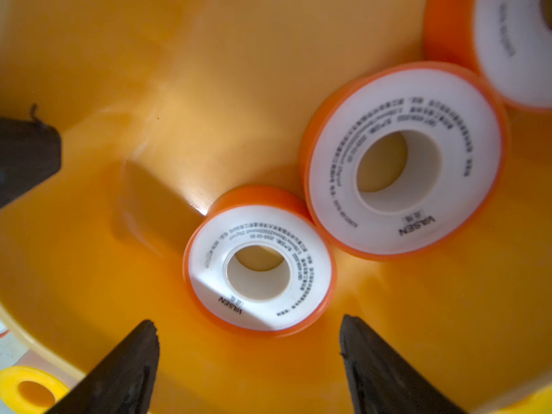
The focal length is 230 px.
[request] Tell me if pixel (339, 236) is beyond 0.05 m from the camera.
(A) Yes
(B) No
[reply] (A) Yes
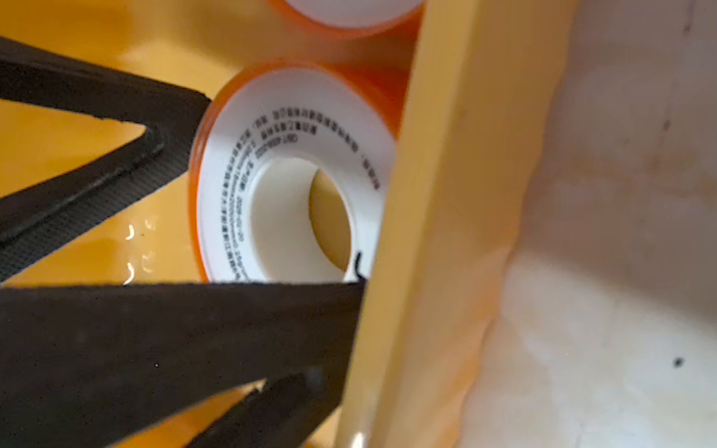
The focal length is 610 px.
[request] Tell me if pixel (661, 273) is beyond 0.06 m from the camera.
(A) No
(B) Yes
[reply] (B) Yes
